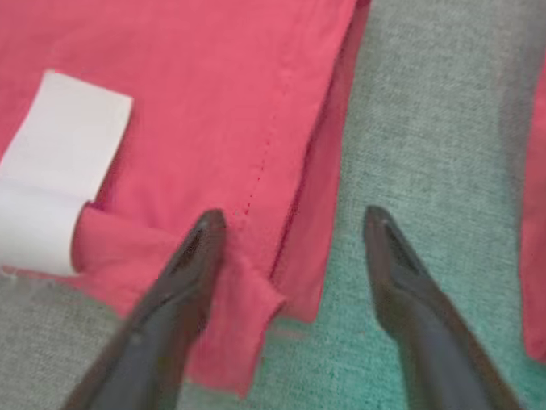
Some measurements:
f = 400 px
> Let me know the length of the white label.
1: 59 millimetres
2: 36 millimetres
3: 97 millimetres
1
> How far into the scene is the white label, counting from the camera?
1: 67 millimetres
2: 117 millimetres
2
